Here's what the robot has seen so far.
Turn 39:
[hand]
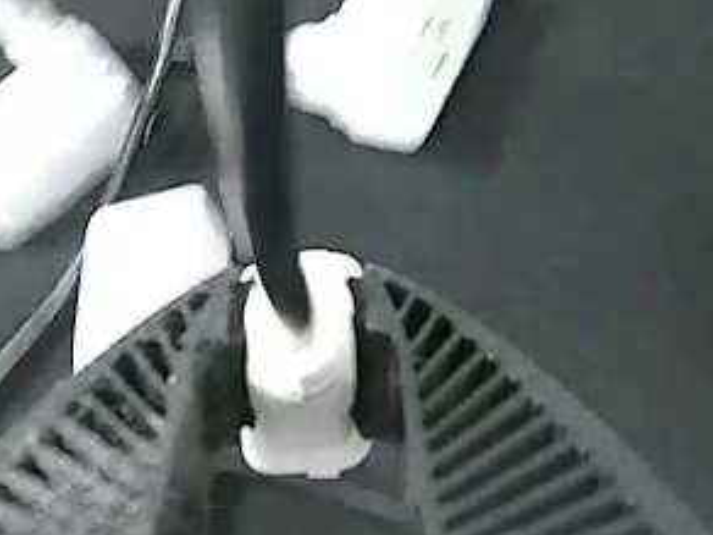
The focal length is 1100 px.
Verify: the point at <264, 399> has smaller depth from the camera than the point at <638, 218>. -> Yes.
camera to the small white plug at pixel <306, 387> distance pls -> Estimated at 12.1 cm.
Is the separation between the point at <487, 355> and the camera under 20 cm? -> Yes.
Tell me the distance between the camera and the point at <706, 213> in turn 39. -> Somewhere near 22.0 cm.
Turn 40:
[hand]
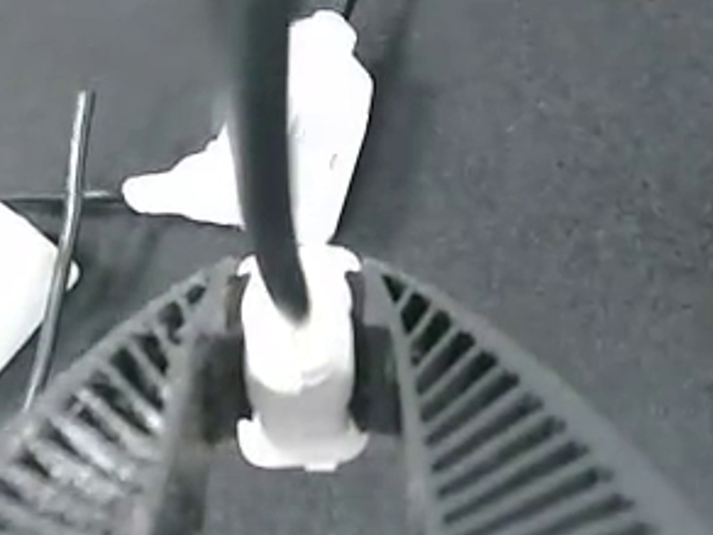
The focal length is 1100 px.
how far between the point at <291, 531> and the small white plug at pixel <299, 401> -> roughly 11.5 cm
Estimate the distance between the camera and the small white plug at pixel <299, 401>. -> Close to 12.2 cm.
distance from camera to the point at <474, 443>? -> It's 10.3 cm away.
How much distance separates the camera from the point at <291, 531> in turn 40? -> I'd say 23.0 cm.
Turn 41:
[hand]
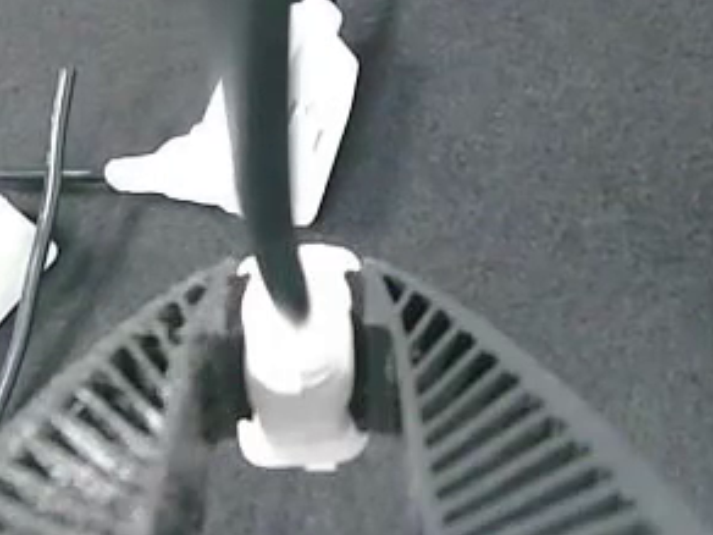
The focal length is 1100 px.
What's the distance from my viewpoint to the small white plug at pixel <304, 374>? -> 12.1 cm from the camera.
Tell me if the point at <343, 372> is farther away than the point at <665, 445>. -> No.
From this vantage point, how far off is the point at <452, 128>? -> It's about 24.9 cm away.
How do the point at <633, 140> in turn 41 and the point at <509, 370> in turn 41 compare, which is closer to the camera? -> Going with the point at <509, 370> in turn 41.
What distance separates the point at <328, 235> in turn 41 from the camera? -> About 25.0 cm.
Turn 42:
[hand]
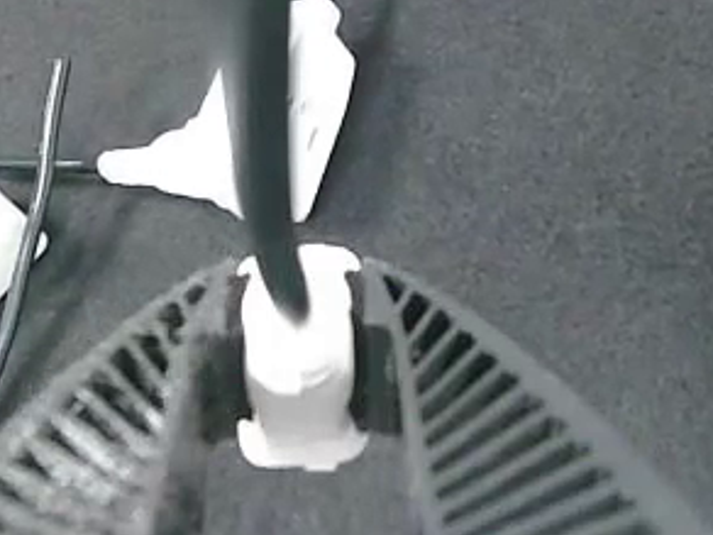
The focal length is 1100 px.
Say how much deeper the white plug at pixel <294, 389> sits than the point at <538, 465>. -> Around 2.4 cm, I think.
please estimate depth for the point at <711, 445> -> Maybe 19.7 cm.
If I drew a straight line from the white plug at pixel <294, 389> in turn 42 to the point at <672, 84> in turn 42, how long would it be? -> I'd say 14.2 cm.
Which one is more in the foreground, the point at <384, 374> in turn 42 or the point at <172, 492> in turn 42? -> That would be the point at <172, 492> in turn 42.
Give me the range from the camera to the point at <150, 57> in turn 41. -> The point at <150, 57> in turn 41 sits about 30.3 cm away.
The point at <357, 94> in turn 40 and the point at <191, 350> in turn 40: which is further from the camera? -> The point at <357, 94> in turn 40 is further.
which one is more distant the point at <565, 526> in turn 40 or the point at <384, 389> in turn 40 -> It's the point at <384, 389> in turn 40.
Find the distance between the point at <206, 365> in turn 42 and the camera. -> Around 11.4 cm.
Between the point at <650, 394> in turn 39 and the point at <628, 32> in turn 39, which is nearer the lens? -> The point at <650, 394> in turn 39, by the look of it.
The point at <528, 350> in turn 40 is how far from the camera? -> 22.3 cm.
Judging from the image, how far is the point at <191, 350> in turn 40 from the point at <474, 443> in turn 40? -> ~3.1 cm
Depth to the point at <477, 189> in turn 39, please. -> Estimated at 24.0 cm.
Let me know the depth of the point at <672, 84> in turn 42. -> Roughly 23.1 cm from the viewpoint.
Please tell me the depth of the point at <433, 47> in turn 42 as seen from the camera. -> Close to 26.1 cm.
